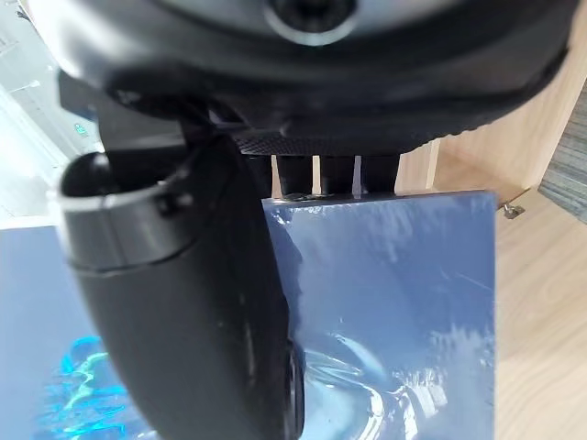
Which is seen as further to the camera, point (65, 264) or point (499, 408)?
point (499, 408)

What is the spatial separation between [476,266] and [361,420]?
6.9 cm

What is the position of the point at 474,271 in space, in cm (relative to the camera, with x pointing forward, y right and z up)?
(9.7, 6.1, -1.6)

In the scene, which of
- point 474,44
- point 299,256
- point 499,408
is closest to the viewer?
point 474,44

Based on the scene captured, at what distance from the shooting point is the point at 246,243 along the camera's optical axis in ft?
0.207

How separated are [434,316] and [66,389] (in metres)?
0.141

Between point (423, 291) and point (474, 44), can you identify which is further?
point (423, 291)

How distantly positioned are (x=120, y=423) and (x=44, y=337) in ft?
0.144

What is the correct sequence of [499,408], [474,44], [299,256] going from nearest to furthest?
[474,44]
[299,256]
[499,408]

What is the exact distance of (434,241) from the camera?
9.5 cm

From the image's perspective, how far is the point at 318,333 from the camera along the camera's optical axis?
0.309ft

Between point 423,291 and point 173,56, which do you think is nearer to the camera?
point 173,56

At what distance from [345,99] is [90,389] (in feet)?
0.440

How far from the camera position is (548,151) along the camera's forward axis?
0.670 m

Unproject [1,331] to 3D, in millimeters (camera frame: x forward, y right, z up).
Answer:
(101, -111, -39)

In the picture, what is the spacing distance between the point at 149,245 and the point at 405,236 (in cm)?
7.6

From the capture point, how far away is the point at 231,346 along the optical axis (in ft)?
0.194

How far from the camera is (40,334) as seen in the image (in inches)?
3.98

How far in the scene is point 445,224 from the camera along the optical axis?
94 mm

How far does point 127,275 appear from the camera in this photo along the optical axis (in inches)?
1.98

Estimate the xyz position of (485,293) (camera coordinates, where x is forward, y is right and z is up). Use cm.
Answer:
(10.0, 6.7, -2.4)

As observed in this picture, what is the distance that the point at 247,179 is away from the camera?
63 millimetres

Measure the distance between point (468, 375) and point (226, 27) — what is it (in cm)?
13.1
